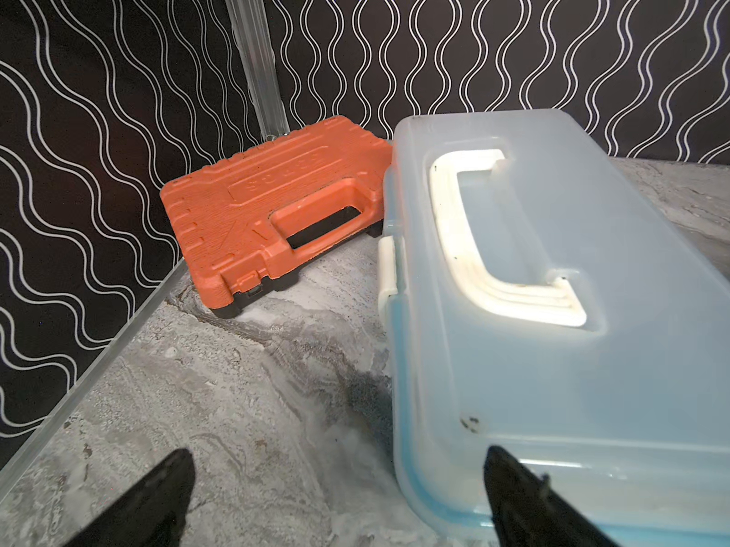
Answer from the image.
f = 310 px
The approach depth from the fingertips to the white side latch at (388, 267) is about 3.9 inches.
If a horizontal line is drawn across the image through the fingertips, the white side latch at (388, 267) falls above it.
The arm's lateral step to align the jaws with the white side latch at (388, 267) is 1.1 inches right.
